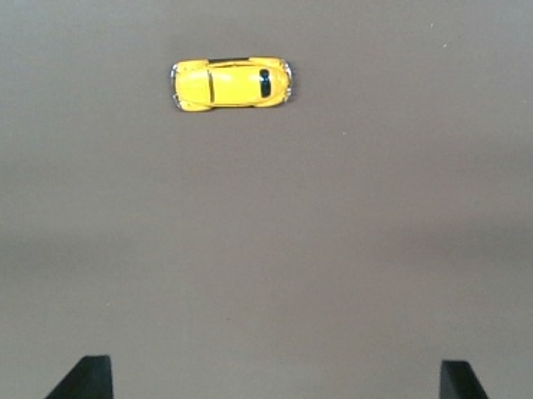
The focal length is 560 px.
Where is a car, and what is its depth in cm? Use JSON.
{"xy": [242, 81], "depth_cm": 50.6}
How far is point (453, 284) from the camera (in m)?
0.590
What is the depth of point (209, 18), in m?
0.526
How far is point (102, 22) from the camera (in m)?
0.525
